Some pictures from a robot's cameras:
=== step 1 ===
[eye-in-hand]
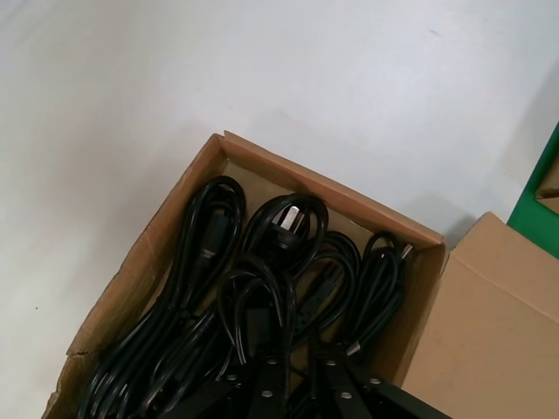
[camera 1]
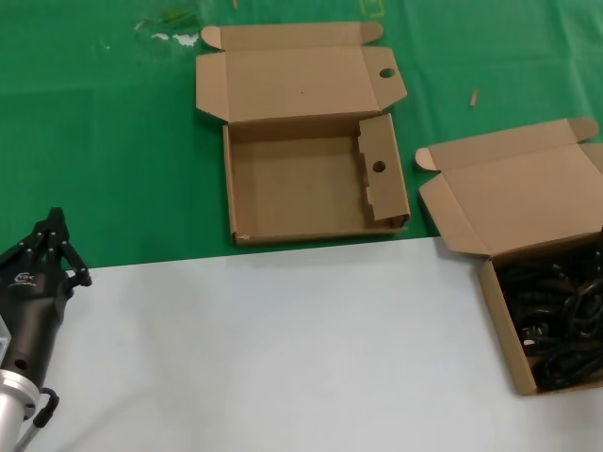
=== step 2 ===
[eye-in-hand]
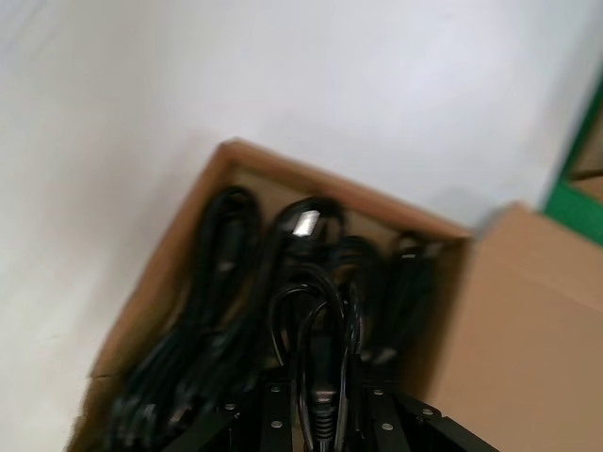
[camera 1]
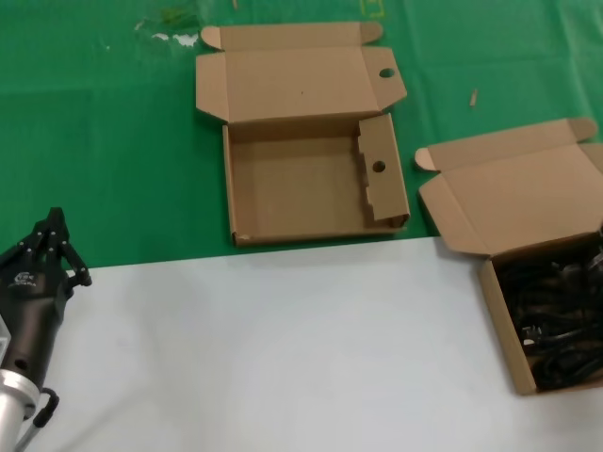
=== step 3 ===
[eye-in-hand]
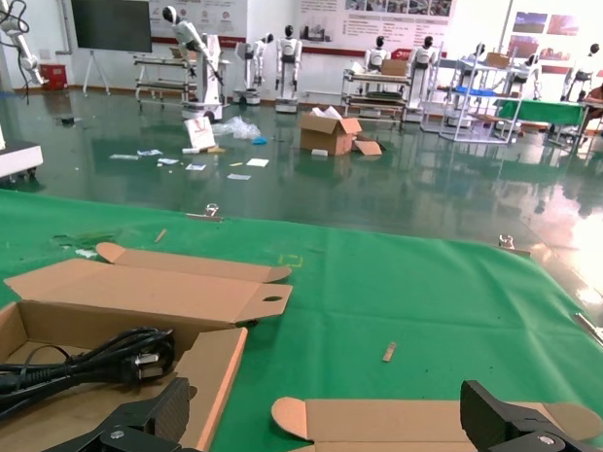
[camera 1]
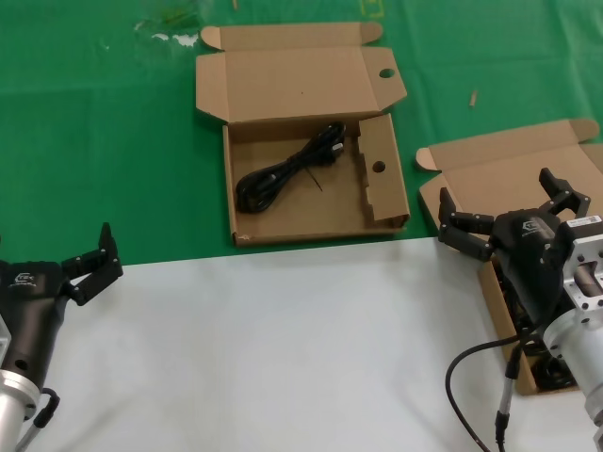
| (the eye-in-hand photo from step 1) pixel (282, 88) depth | 309 mm. |
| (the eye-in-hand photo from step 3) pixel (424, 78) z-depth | 4512 mm. |
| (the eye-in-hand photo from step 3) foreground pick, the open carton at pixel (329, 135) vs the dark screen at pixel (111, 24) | The open carton. |
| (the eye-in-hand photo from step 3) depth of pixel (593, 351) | 482 mm. |
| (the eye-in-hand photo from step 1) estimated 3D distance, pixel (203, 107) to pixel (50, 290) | 195 mm. |
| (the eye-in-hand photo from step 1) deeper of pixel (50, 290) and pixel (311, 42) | Pixel (311, 42). |
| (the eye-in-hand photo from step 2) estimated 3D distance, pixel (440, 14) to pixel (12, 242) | 414 mm. |
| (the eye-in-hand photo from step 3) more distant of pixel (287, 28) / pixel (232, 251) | Pixel (287, 28). |
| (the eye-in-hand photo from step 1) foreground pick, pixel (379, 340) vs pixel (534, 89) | Pixel (379, 340). |
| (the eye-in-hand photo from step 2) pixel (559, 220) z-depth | 304 mm. |
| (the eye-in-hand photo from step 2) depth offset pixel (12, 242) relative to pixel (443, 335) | 56 mm. |
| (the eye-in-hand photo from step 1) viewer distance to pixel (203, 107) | 301 mm. |
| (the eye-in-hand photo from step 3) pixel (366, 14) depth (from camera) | 4679 mm. |
